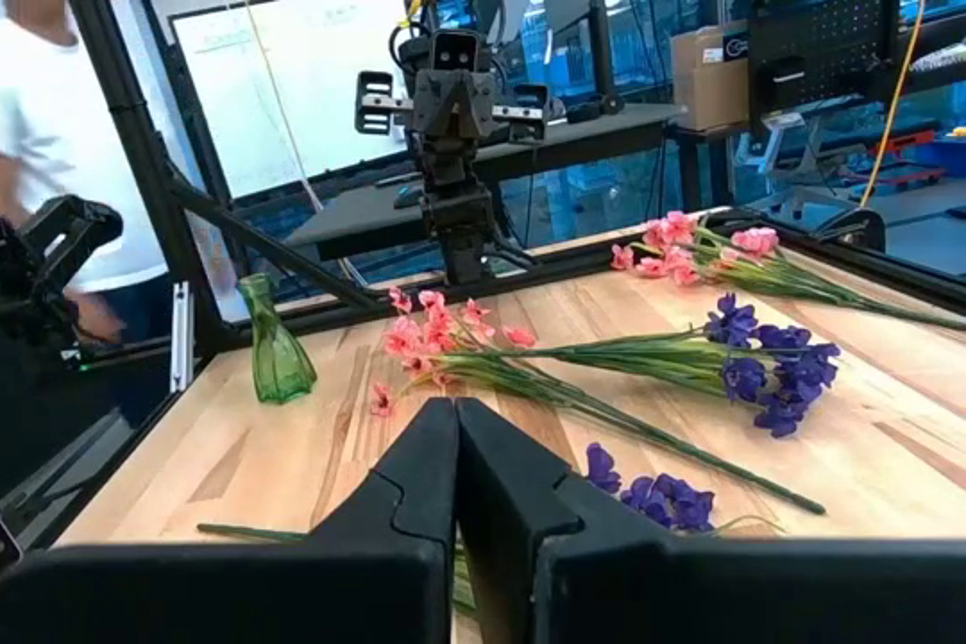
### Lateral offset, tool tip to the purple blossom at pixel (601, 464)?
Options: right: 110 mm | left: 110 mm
right: 110 mm

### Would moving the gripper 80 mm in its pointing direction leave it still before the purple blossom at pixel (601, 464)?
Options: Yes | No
Yes

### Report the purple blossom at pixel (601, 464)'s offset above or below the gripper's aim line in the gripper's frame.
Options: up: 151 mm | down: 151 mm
down: 151 mm

